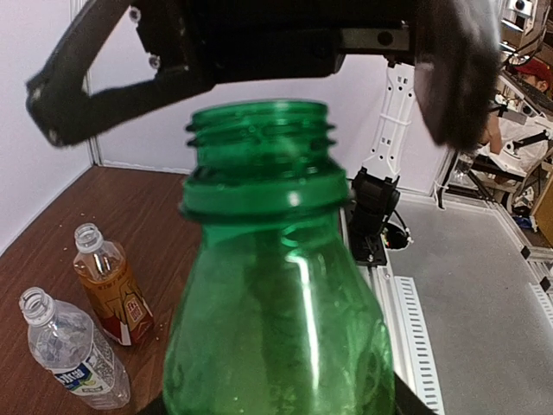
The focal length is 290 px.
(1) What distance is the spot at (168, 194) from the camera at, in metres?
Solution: It's roughly 0.640m from the lens.
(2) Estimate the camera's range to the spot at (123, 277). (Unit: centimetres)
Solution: Looks like 28.9cm.
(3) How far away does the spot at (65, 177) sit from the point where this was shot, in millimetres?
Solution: Estimated at 640mm.
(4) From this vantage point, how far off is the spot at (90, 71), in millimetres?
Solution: Roughly 617mm.
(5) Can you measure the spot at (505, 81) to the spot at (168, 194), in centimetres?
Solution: Roughly 81.0cm in a straight line.
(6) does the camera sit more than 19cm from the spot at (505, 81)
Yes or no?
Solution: yes
